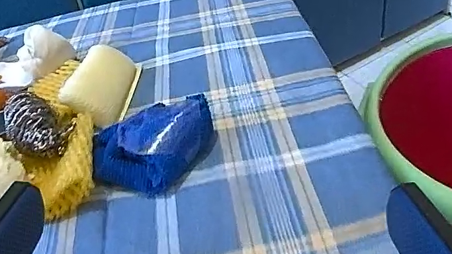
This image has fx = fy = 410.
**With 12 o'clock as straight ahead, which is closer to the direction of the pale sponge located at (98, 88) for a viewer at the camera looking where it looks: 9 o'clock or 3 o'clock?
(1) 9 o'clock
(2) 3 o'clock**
1

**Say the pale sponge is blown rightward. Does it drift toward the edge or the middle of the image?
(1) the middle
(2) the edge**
1

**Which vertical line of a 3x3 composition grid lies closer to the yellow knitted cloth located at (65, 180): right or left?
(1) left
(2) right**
1

